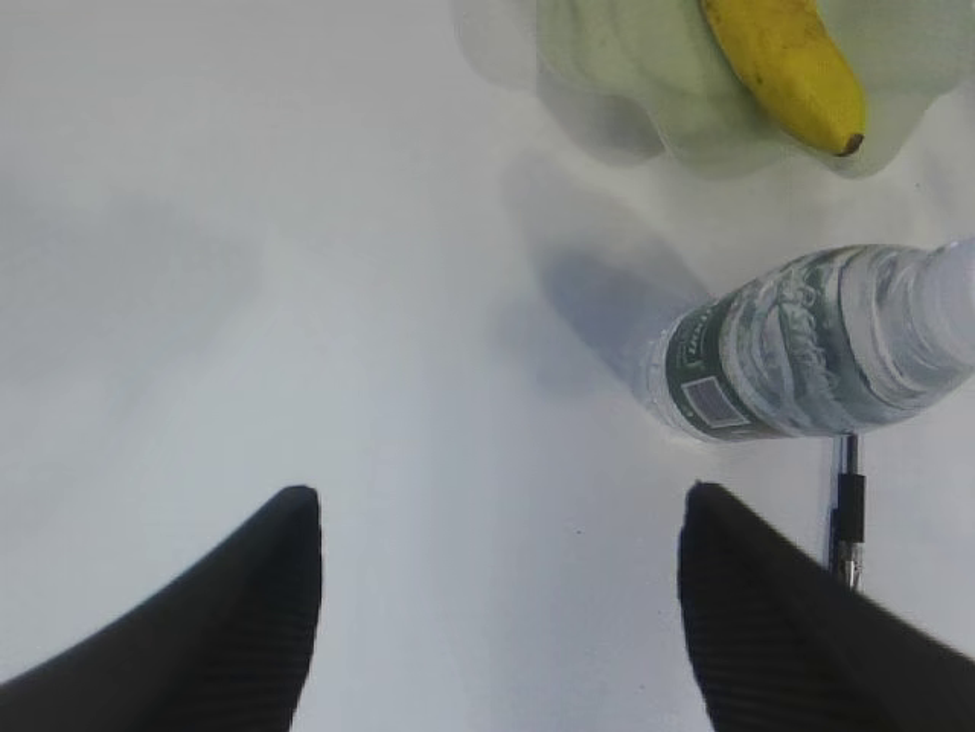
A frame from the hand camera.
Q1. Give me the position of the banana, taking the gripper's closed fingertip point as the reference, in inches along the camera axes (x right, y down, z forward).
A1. (5.0, -6.4, 8.4)

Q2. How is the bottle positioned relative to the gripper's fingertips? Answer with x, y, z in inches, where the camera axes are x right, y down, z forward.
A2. (3.9, -1.2, 3.7)

